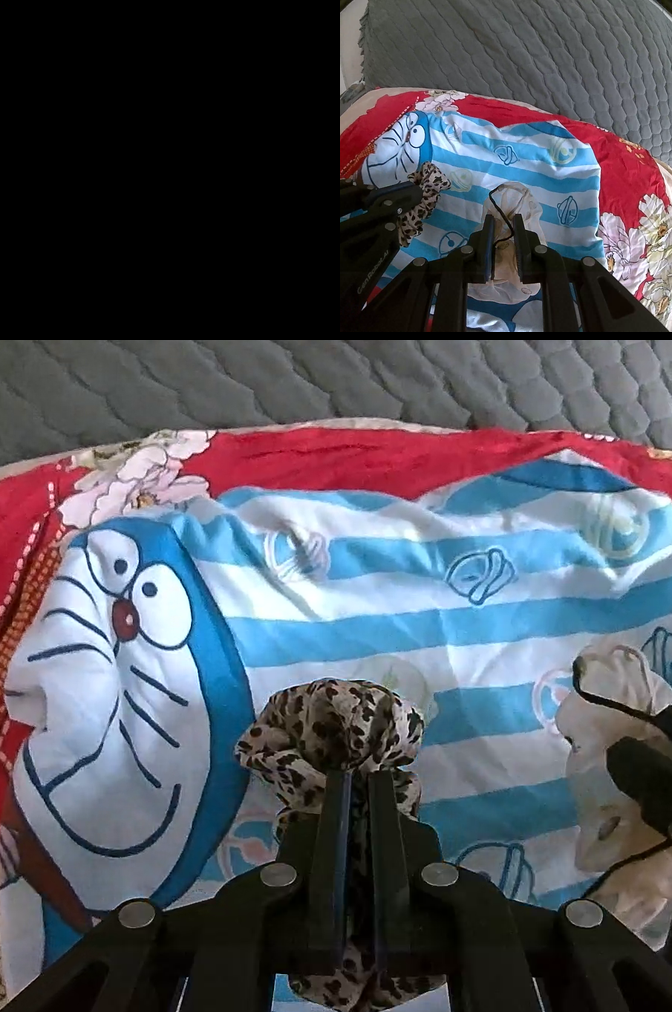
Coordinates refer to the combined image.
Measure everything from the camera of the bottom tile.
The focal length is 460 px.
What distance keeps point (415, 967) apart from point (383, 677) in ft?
0.454

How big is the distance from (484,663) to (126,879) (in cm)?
17.2

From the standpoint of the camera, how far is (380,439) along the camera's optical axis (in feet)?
0.958

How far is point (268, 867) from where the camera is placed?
0.271 feet

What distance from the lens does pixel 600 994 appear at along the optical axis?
4.5cm

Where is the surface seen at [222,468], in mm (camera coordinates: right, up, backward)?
(-77, 136, -276)

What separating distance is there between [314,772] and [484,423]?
0.392 metres

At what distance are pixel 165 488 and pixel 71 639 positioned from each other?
0.519 ft

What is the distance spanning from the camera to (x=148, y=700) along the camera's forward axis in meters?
0.172

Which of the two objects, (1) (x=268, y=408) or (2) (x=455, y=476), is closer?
(2) (x=455, y=476)

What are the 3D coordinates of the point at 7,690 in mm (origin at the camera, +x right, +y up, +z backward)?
(-122, -6, -138)

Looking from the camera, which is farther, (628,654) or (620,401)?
(620,401)

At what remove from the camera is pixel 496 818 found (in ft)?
0.525

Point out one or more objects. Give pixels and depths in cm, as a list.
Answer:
- leopard-print scrunchie (331,732): 12.9 cm
- blue-striped cartoon cloth (445,617): 20.6 cm

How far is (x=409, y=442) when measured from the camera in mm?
291

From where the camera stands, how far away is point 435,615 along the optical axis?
0.206m

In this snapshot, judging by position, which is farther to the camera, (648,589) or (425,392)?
(425,392)

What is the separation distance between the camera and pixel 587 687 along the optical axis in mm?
132
